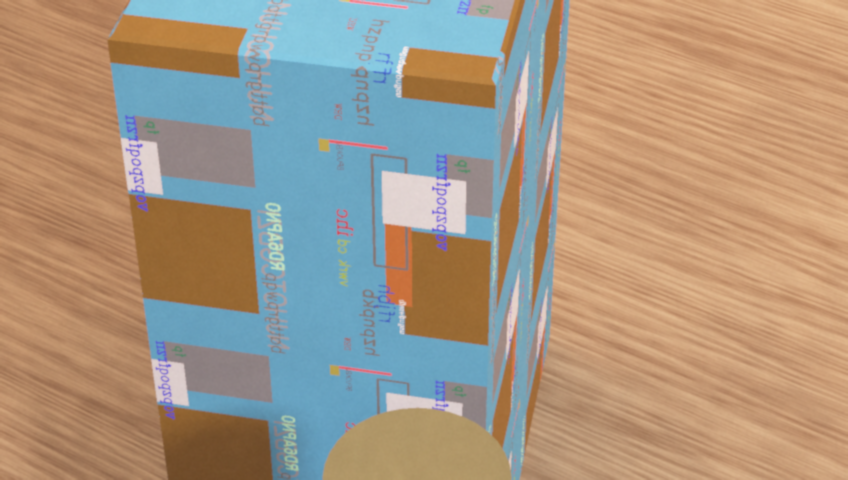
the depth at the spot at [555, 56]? 41.0 centimeters
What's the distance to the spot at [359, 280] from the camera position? 34.6 centimeters
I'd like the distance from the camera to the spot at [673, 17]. 60.6 centimeters
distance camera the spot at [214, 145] 33.2 centimeters
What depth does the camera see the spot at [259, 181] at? 33.5 centimeters
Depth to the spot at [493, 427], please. 38.0 centimeters
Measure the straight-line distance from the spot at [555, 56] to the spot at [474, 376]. 8.6 centimeters
